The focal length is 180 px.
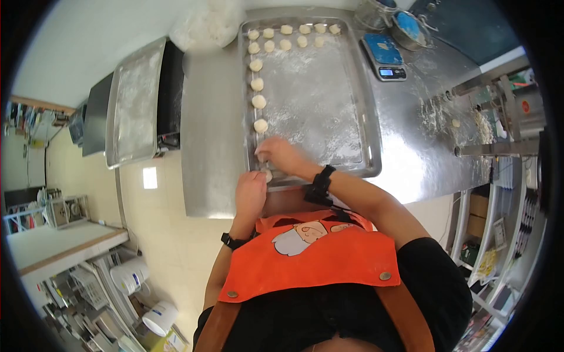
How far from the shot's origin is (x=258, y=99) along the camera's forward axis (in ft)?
1.64

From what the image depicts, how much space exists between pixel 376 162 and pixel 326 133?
0.17m

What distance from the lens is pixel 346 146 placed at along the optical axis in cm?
50.3

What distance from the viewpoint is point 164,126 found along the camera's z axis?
619mm

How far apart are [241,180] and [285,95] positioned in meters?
0.29

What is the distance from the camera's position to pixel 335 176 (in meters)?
0.37

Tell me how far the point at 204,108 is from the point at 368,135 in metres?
0.72

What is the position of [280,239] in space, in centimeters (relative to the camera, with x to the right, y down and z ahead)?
(0.8, 11.6, 30.3)

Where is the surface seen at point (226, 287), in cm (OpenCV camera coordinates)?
(-7.1, 16.5, 21.4)

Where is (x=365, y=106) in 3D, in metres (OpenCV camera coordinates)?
(0.277, -0.205, 0.481)

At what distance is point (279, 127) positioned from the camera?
1.696 feet

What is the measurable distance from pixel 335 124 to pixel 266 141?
0.21 meters

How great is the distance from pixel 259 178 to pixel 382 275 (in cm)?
32.3

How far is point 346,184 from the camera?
359mm

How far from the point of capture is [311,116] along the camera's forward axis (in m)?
0.51

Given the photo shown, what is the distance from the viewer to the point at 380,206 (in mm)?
295

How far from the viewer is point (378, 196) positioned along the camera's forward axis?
0.31m
